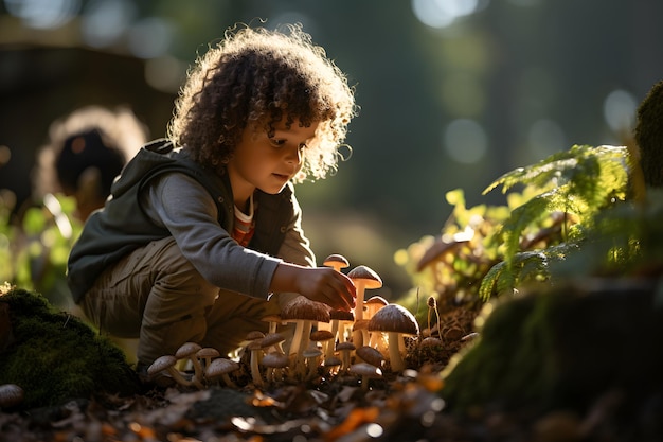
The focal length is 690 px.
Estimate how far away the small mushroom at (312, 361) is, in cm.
364.8
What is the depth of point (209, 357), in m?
3.738
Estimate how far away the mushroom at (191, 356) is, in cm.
370.9
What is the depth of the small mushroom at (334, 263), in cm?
421.1
